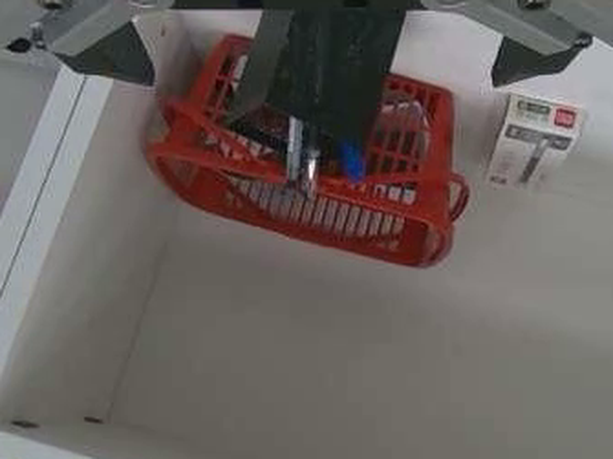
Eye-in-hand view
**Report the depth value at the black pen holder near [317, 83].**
0.409 m

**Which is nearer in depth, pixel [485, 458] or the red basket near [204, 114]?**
the red basket near [204, 114]

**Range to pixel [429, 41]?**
0.485 m

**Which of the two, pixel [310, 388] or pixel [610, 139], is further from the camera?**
pixel [310, 388]

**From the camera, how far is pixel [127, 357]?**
0.657 m

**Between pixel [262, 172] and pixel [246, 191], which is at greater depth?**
pixel [246, 191]

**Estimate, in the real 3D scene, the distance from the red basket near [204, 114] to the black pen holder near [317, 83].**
0.150 m

